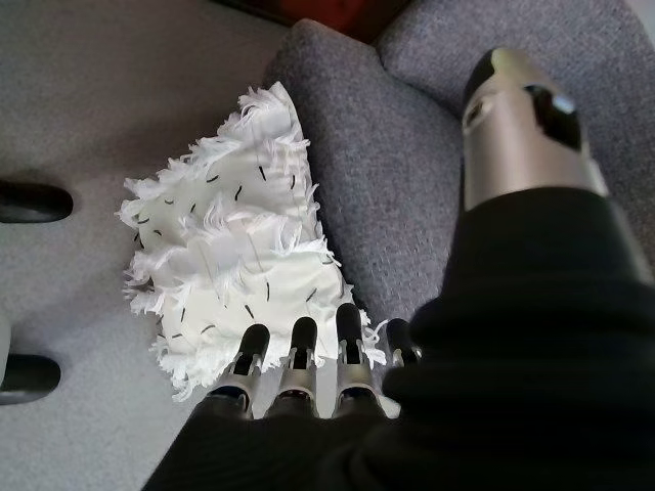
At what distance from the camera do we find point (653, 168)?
68.8cm

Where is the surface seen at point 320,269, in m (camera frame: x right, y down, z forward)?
(-0.007, 0.028, 0.438)

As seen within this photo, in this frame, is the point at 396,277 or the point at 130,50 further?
the point at 130,50

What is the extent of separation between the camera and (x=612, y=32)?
0.650 m

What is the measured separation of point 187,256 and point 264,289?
13.2 cm

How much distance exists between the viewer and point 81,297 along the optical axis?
54.7cm

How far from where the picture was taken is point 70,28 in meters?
0.660

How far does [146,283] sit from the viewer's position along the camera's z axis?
0.584 meters

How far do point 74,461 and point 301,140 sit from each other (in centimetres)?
61.1

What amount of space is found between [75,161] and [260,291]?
1.578 ft

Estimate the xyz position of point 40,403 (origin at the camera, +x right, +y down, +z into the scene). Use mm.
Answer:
(-442, 239, 480)

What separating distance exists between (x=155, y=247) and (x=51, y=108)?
0.377 metres

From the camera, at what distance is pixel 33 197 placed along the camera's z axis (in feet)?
1.693

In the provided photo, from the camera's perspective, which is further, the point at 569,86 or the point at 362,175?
the point at 569,86

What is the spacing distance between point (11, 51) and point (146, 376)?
664 millimetres

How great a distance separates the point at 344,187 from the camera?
0.487 m

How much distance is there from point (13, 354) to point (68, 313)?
0.288 ft

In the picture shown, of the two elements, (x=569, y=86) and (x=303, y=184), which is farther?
(x=569, y=86)

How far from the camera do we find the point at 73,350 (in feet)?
1.709

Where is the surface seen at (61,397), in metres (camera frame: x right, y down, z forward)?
(-0.421, 0.236, 0.497)

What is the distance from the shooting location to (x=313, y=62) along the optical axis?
0.508 metres
